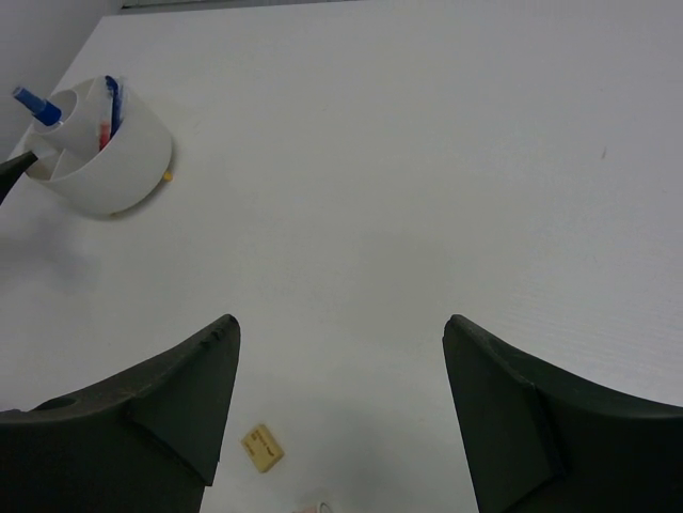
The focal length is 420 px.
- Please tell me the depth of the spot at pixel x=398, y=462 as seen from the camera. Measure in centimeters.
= 31.4
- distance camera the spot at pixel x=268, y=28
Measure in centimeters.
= 58.5
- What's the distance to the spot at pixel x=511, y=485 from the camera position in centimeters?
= 8.9
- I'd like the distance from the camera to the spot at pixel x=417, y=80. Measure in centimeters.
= 46.2
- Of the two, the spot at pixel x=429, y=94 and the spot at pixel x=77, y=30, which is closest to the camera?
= spot at pixel x=429, y=94
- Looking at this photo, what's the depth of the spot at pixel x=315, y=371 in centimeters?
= 36.3
